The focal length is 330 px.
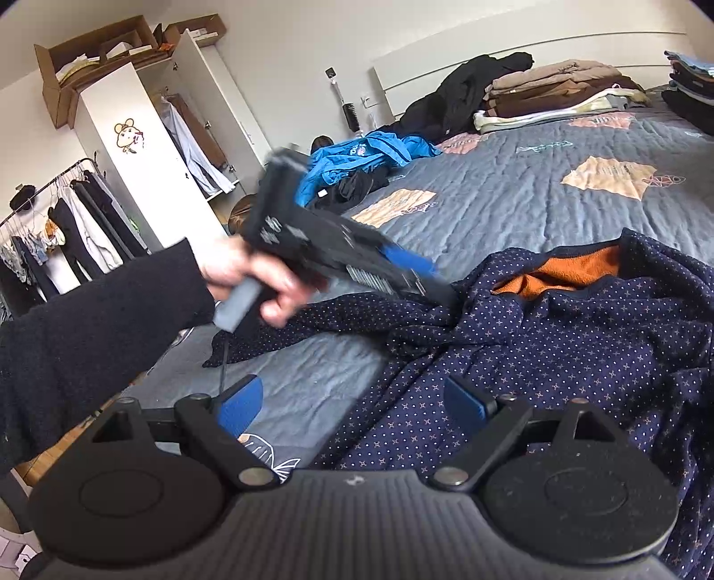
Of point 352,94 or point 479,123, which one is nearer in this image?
point 479,123

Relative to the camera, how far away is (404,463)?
0.248m

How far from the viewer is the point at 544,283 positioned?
320 millimetres

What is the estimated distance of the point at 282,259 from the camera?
0.987 ft

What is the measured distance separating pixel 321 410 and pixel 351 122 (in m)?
1.889

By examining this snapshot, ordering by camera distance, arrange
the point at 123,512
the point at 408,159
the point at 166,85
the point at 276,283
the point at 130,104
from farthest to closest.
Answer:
the point at 166,85
the point at 130,104
the point at 408,159
the point at 276,283
the point at 123,512

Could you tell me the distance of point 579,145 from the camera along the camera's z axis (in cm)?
63.2

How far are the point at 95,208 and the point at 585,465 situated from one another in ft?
7.002

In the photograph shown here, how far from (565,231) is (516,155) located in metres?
0.449

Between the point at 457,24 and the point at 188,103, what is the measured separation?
1803 mm

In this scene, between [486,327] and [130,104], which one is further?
[130,104]

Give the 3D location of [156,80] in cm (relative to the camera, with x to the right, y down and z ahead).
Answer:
(-145.7, -161.8, 170.3)

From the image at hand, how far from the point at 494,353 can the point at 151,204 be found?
199.1cm

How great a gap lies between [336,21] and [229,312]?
1.912 metres

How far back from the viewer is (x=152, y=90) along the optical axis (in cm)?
176.4

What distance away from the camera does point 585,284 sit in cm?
29.5

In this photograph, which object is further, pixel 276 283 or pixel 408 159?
pixel 408 159

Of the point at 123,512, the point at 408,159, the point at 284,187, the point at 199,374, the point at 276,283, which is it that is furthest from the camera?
the point at 408,159

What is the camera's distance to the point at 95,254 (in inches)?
58.48

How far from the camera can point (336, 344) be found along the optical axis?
43.4 cm

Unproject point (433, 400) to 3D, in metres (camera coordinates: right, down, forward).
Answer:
(0.071, 0.091, 0.285)

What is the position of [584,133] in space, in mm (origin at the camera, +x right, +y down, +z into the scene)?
(644, -467, 672)

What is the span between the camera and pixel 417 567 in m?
0.035
